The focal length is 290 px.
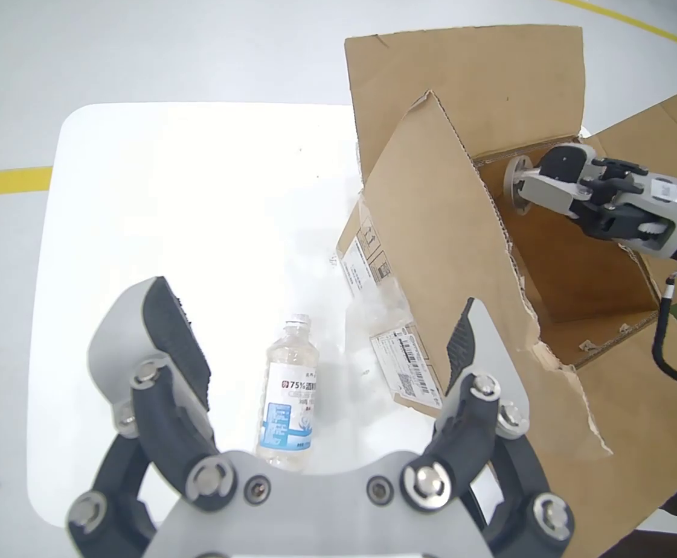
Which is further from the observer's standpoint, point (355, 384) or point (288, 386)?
point (355, 384)

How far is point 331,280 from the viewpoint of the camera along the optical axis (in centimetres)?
42.0

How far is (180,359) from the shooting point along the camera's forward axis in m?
0.09

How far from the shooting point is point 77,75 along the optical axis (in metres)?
0.43

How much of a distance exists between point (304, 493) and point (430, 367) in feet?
0.66

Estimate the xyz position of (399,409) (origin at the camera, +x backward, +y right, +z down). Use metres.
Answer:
(-0.396, 0.085, 0.182)

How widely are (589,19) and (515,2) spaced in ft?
0.92

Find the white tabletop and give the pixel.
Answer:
(158, 194)

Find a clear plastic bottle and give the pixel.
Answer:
(289, 387)

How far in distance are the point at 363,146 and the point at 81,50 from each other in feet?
1.98

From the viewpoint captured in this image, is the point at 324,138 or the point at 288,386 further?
the point at 324,138

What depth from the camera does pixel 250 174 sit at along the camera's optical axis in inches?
17.32

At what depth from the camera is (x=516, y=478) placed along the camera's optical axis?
7.3cm

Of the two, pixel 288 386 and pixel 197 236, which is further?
pixel 197 236

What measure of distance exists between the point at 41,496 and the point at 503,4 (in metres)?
1.32

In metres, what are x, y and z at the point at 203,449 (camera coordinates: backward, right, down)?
(-0.066, -0.033, 0.042)

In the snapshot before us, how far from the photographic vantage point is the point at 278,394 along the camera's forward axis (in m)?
0.31

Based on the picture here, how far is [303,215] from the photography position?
0.44m

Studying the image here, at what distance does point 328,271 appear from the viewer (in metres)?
0.42
